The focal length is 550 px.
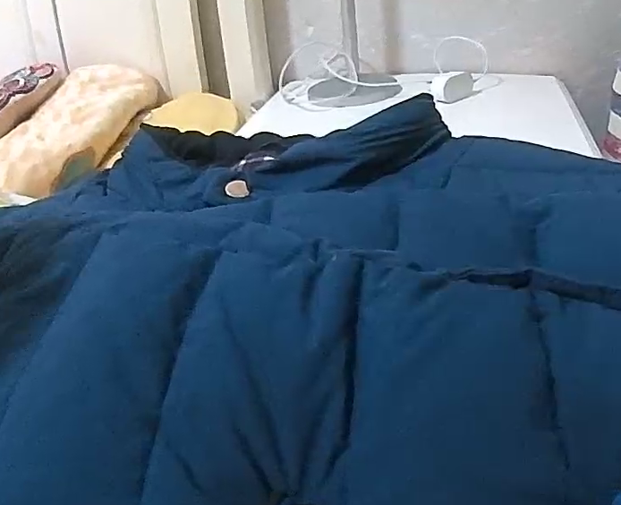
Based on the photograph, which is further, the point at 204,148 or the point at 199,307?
the point at 204,148

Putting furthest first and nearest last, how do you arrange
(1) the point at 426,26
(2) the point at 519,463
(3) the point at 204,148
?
(1) the point at 426,26 > (3) the point at 204,148 > (2) the point at 519,463

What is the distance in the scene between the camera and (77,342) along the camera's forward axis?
0.15 metres

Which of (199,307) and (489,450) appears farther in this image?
(199,307)

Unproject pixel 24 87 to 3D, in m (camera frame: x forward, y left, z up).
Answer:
(0.891, 0.540, 0.320)

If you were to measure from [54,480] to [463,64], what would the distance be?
0.99m

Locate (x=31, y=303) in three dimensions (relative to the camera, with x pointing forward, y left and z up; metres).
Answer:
(0.176, 0.099, -0.013)

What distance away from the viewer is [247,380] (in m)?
0.13

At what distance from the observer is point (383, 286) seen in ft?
0.49

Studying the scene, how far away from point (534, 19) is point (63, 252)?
93.0cm

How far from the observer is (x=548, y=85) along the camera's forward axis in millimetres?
878

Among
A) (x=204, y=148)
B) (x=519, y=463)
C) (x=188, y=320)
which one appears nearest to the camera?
(x=519, y=463)

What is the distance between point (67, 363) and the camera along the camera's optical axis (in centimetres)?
14.6

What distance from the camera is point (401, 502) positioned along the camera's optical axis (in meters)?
0.10

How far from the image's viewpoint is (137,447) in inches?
4.84

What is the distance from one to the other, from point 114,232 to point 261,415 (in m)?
0.11

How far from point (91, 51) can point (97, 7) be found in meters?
0.10

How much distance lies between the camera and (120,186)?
0.31 metres

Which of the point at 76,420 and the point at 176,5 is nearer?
the point at 76,420

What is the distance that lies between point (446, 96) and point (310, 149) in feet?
2.03

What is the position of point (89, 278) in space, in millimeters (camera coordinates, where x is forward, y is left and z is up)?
(179, 76, -6)

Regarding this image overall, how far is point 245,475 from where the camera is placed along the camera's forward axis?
0.11m

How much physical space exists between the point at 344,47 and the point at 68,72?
60.3cm
